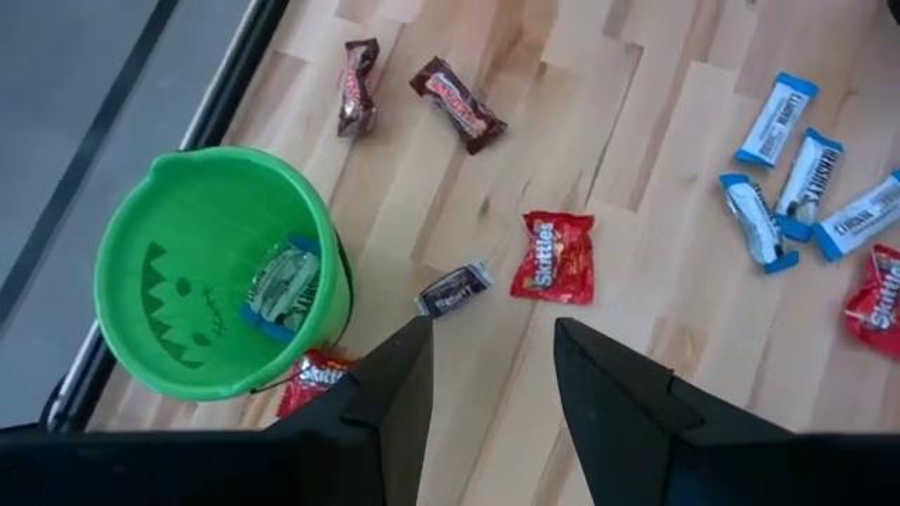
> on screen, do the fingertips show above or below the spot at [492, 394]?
Above.
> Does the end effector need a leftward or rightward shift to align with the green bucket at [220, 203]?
Left.
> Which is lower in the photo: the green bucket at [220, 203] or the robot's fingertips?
The robot's fingertips.
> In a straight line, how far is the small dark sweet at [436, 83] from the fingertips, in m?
0.355 m.
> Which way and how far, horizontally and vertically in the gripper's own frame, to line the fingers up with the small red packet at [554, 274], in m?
0.075 m to the right and 0.091 m down.
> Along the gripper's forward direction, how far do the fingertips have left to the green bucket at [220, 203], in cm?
25.1 cm.
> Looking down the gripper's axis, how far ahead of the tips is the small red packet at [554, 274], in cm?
26.4 cm.
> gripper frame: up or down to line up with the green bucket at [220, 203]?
Down.
